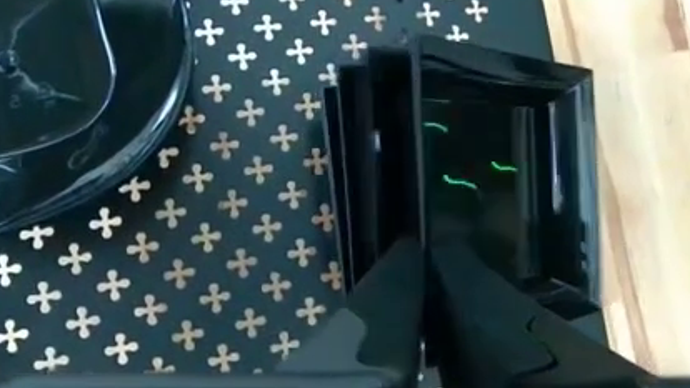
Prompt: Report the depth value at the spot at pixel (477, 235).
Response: ~14.4 cm

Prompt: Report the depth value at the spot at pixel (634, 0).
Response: ~33.3 cm

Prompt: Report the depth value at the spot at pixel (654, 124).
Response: ~32.6 cm

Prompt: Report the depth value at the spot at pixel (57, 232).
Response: ~14.1 cm

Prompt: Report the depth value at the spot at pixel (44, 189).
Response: ~12.3 cm

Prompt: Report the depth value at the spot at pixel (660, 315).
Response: ~31.4 cm

